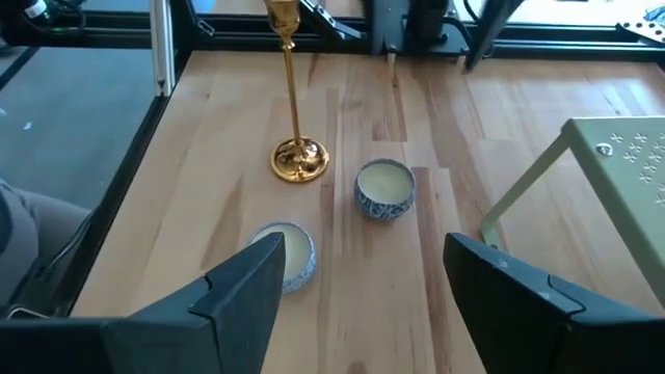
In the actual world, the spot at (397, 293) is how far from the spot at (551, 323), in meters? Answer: 0.256 meters
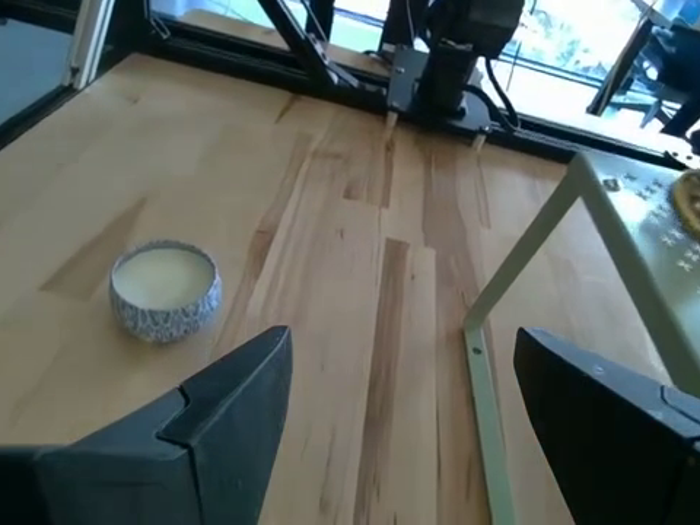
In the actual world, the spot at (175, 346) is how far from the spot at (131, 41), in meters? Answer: 0.412 meters
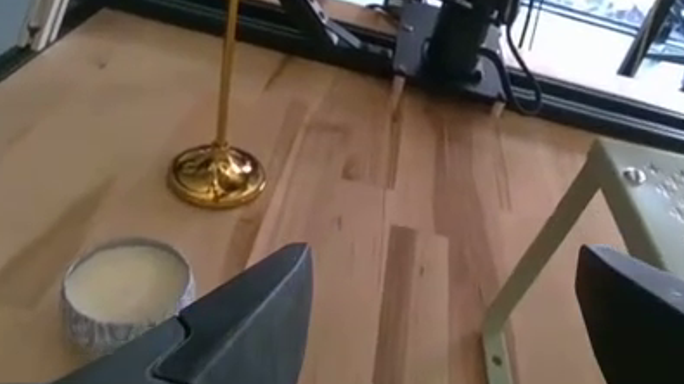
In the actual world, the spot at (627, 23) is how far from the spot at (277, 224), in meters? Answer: 3.297 meters
